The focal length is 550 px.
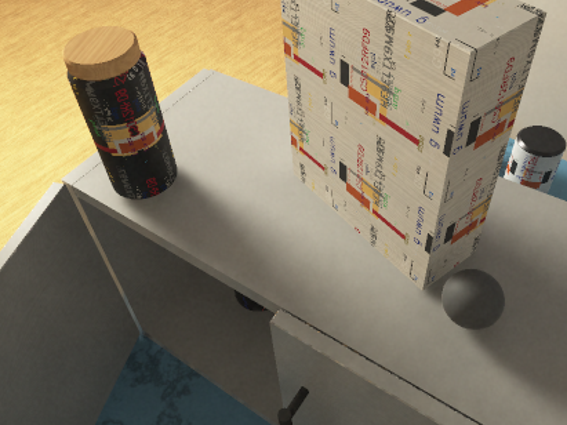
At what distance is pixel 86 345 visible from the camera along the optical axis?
632mm

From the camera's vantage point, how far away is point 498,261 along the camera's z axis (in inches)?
17.64

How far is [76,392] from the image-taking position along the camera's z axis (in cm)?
63.0

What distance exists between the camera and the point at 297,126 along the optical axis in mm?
471

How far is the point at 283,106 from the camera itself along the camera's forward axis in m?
0.597

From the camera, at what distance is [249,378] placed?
2.280 ft

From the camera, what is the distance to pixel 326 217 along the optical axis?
49.0 centimetres

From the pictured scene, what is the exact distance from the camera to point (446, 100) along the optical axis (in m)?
0.304

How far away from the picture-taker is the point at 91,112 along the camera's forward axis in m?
0.438
